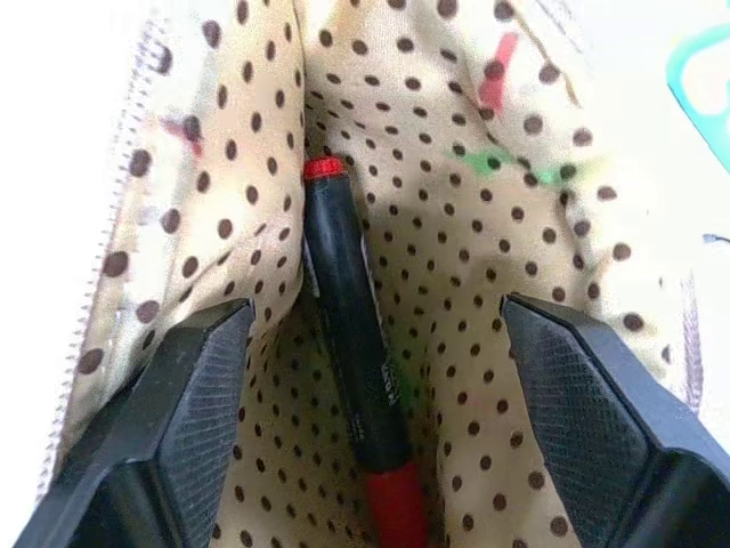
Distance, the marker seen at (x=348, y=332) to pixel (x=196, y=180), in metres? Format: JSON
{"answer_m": 0.084}
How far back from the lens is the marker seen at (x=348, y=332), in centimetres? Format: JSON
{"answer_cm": 15.2}
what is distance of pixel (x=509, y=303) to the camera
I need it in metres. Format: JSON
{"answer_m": 0.096}
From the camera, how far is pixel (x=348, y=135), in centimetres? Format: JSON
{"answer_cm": 15.6}
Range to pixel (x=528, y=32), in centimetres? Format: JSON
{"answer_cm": 8.4}
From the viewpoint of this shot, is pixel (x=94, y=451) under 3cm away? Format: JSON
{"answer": false}
